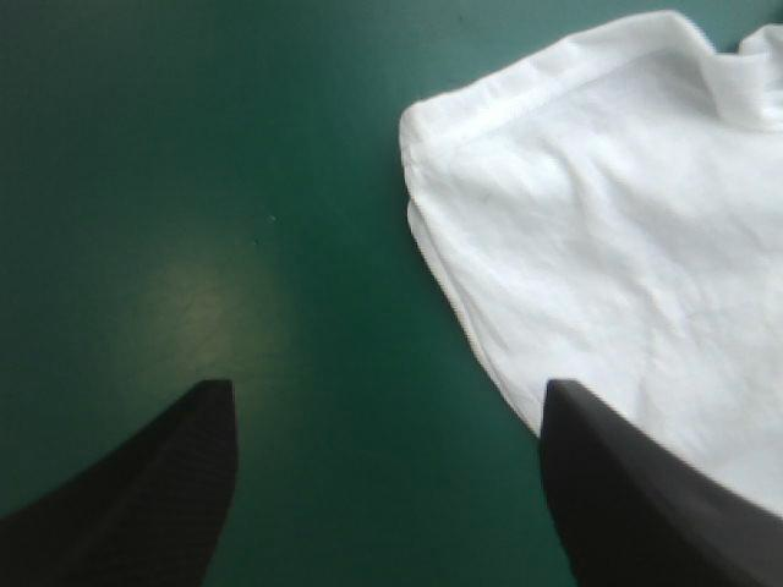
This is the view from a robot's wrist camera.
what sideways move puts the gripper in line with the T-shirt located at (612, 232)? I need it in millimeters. Roughly 86mm to the right.
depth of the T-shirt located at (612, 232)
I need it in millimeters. Maybe 232mm.
